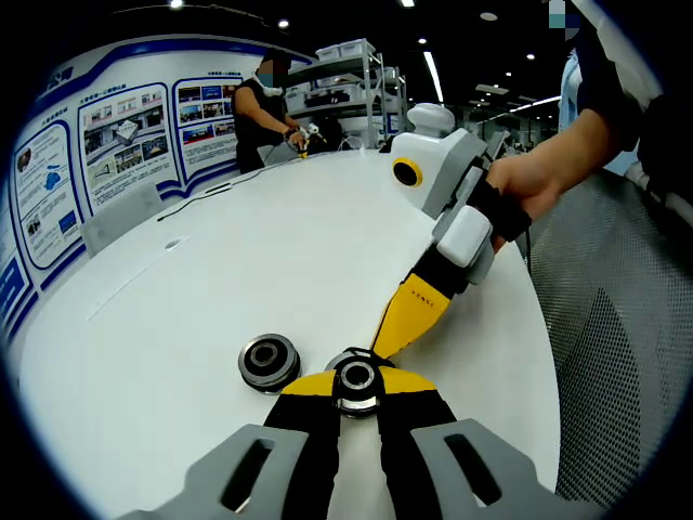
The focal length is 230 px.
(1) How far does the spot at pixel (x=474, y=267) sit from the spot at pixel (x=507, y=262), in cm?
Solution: 15.6 centimeters
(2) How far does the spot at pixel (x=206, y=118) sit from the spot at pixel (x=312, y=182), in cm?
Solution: 205.9 centimeters
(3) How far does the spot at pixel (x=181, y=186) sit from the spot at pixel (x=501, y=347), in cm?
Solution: 242.4 centimeters
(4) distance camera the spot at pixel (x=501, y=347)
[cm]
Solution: 14.2 centimeters
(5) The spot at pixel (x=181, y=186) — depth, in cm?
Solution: 162.5 centimeters
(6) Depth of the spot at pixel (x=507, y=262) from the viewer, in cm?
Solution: 23.4 centimeters
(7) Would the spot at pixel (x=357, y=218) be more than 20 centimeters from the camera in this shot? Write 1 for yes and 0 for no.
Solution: 1
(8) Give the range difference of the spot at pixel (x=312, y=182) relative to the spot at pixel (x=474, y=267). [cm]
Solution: 51.1 centimeters
